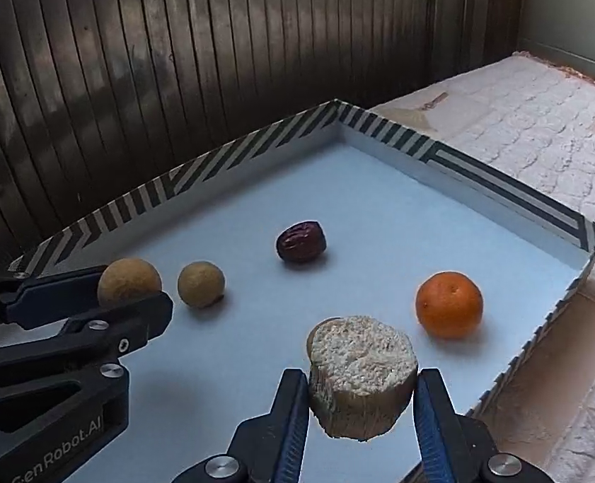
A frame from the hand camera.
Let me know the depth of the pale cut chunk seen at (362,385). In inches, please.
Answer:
The camera is 4.1 in from the pale cut chunk seen at (362,385).
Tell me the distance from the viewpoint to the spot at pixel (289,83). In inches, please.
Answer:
The spot at pixel (289,83) sits about 18.7 in away.
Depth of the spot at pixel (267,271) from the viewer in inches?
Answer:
It's 9.5 in away.
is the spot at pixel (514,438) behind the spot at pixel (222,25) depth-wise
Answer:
no
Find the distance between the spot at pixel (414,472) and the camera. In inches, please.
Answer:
About 4.8 in.
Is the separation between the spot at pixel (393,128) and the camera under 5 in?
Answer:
no
